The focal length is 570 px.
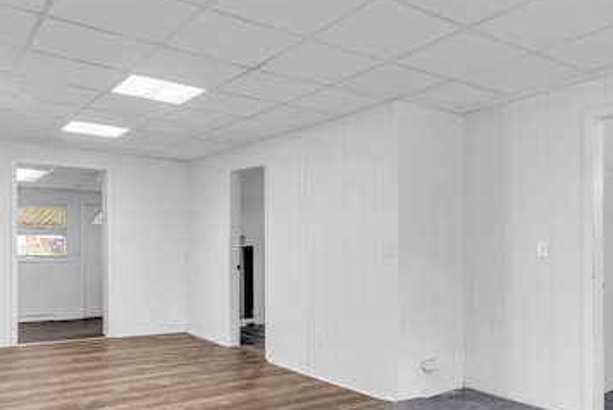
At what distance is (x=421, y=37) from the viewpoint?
3.35 meters

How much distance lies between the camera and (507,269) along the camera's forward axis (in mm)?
4521

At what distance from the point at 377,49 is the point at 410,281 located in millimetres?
1915

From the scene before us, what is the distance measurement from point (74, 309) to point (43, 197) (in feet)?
6.59

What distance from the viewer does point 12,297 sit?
676 centimetres

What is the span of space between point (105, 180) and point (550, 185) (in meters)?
5.55

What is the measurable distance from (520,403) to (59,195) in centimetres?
849

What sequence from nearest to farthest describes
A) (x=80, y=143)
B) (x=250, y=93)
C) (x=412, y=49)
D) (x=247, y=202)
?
(x=412, y=49) → (x=250, y=93) → (x=80, y=143) → (x=247, y=202)

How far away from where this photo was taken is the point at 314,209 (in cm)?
554

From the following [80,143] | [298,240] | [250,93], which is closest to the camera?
[250,93]

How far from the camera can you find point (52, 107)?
17.1 feet

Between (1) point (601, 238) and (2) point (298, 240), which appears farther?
(2) point (298, 240)

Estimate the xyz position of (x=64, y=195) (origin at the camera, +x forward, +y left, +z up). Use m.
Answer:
(10.11, 4.19, 0.13)

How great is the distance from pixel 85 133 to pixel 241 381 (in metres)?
3.24

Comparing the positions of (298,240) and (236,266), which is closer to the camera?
(298,240)

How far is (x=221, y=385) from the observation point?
196 inches

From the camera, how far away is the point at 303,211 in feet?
18.6

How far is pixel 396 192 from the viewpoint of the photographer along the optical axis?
4.58 m

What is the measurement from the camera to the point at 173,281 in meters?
7.95

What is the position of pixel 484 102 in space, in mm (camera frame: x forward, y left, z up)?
(4644, -1448, 819)

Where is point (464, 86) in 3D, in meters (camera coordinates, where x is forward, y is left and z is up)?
(4.25, -1.17, 0.86)

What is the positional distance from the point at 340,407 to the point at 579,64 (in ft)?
9.68

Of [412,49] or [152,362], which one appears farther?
[152,362]
